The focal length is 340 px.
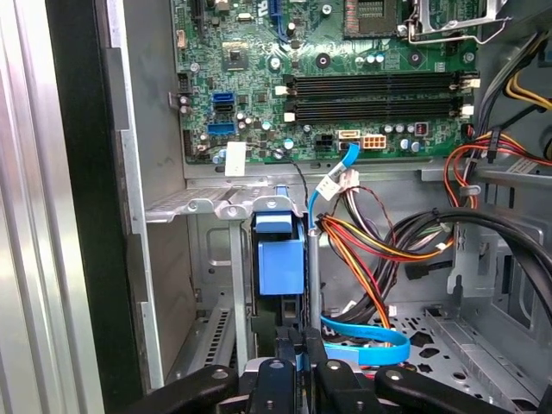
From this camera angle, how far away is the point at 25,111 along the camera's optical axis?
307mm

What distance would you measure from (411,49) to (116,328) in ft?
0.952

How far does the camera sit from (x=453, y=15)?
0.274 meters

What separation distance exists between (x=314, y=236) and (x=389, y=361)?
0.071 m

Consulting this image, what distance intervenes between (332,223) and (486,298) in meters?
0.144

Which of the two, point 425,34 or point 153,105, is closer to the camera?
point 153,105

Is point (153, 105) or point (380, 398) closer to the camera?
point (380, 398)

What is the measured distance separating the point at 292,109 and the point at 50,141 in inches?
8.90

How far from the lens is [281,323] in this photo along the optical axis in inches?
6.82

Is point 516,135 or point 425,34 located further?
point 516,135

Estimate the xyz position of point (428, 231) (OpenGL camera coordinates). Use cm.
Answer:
(13.0, -1.7, -29.1)

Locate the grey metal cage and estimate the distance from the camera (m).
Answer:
(185, 205), 0.157 m

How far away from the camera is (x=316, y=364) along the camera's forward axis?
117mm

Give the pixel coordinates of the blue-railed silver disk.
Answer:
(280,259)

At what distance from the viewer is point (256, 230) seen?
155 millimetres

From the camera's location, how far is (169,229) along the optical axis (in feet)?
0.858

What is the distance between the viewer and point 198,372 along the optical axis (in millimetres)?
106

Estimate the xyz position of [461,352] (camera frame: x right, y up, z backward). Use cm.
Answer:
(14.0, -10.7, -25.6)

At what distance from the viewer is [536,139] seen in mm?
300
